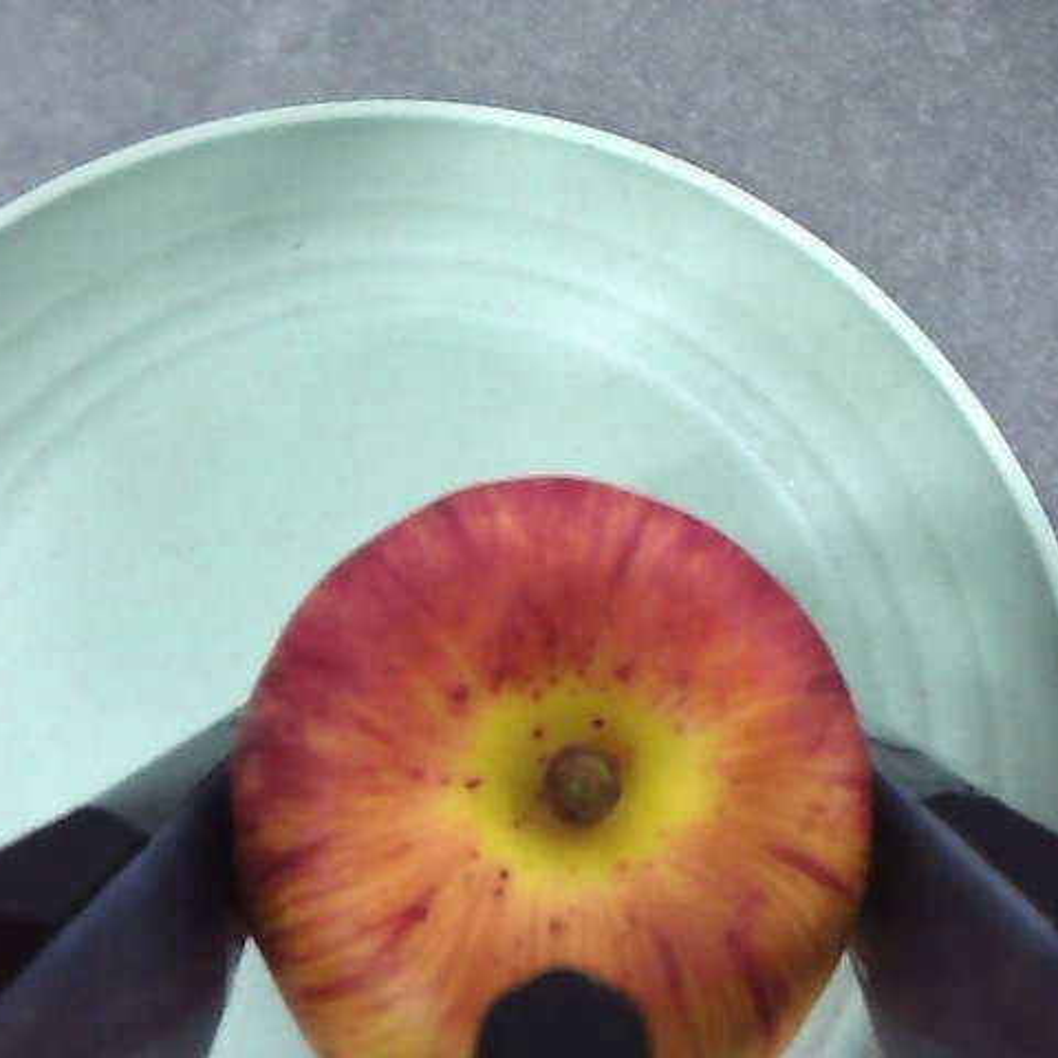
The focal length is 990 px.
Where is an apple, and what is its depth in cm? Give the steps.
Location: (552, 737)
Edges: (232, 768), (869, 768)
Apparent size = 869 - 232 = 637 px
Physical size ≈ 6.3 cm
Distance = focal length · physical size / apparent size = 990 · 6.3 / 637 = 9.8 cm
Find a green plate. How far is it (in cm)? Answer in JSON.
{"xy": [256, 331], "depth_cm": 18.0}
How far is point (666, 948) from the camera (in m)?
0.09
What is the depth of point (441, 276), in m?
0.18
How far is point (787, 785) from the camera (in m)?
0.09
